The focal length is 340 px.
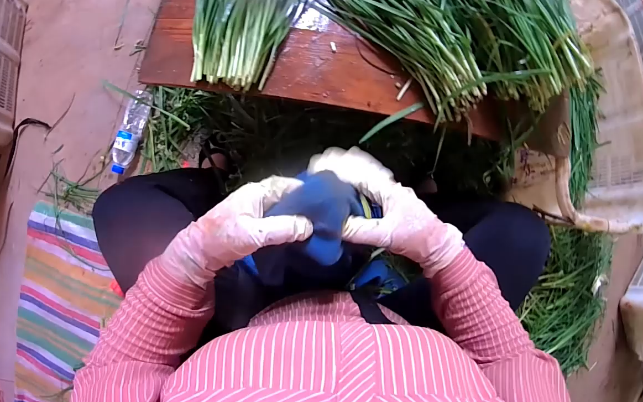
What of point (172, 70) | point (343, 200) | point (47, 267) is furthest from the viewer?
point (47, 267)

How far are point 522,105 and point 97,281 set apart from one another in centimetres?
107.2

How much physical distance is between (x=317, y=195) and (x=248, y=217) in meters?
0.063

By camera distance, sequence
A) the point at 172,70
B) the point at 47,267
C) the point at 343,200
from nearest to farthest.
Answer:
the point at 343,200 → the point at 172,70 → the point at 47,267

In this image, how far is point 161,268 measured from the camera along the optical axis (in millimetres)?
285

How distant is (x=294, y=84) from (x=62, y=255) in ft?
2.626

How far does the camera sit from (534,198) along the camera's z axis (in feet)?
2.102

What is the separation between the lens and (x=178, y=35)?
47.2 cm

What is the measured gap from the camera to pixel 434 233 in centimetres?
33.1

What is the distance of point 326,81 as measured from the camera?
0.486 metres

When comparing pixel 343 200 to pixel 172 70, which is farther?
pixel 172 70

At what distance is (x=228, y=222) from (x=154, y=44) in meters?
0.390

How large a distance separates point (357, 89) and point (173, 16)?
1.104 feet

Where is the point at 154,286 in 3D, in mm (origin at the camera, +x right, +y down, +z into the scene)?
(-152, 82, 280)

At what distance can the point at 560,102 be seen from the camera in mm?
497

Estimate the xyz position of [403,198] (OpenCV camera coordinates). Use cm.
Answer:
(8.5, -0.2, 34.5)

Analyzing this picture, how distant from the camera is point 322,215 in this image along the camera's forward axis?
300mm

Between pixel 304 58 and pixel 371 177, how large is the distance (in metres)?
0.242

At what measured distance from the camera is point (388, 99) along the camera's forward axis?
49.0cm

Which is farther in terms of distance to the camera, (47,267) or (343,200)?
(47,267)

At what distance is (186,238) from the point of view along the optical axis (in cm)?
28.9

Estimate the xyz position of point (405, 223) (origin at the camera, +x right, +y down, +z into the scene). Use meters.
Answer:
(0.083, 0.023, 0.331)
